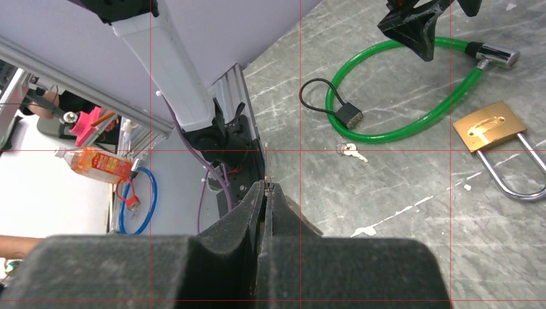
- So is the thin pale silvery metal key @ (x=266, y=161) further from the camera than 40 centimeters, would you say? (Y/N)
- Y
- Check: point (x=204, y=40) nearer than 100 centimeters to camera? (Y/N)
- Y
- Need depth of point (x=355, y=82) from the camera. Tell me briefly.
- Roughly 48.5 centimeters.
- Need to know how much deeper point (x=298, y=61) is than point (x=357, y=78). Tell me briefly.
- Depth difference is 12.2 centimeters.
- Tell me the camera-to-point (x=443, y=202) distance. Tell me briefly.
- About 33.2 centimeters.
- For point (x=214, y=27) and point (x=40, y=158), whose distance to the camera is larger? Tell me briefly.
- Point (x=40, y=158), by depth.
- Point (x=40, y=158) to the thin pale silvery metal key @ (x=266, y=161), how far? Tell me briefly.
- approx 294.6 centimeters
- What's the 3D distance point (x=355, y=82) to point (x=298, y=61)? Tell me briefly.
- 17.1 centimeters
